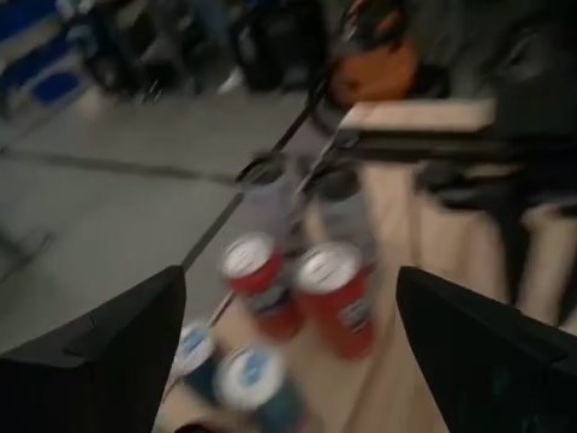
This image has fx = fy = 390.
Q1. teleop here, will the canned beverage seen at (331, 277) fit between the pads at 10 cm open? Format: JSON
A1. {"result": true}

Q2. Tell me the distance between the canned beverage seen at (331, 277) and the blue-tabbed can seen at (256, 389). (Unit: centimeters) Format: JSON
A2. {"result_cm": 11.4}

